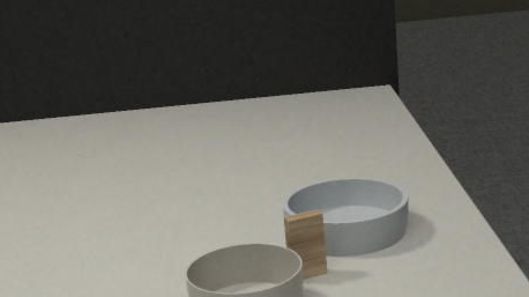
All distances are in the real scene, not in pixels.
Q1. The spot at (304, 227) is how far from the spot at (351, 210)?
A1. approximately 129 mm

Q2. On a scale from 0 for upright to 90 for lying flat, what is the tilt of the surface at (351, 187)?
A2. approximately 2°

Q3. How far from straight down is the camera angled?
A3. approximately 72°

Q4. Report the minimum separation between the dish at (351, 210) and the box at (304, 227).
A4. approximately 21 mm

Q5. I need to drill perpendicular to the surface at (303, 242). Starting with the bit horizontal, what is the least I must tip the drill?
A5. approximately 0°

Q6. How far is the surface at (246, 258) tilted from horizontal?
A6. approximately 87°

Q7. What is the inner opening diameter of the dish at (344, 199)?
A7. approximately 95 mm

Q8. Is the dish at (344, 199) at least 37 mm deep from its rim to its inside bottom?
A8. no

